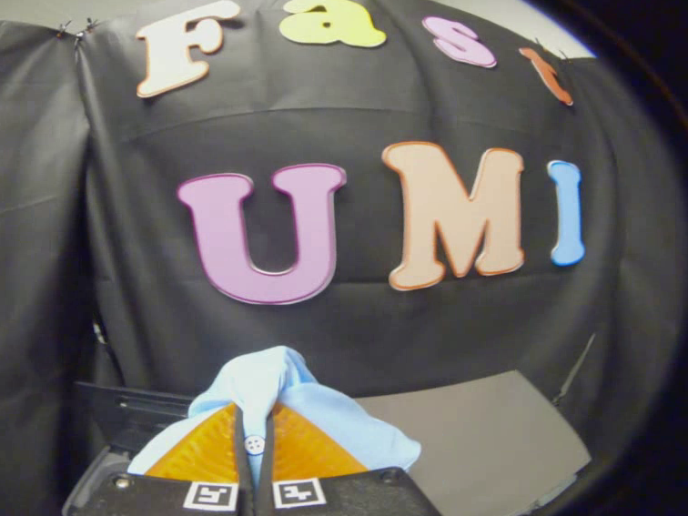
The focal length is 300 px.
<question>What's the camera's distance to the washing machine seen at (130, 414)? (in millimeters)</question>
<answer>322</answer>
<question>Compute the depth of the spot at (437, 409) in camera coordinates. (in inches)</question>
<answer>21.7</answer>
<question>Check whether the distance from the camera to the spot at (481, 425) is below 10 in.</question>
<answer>nope</answer>
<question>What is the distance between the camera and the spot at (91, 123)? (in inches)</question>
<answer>16.5</answer>
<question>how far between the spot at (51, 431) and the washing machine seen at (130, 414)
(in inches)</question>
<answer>9.2</answer>
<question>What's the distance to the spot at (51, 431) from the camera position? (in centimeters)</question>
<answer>25.5</answer>
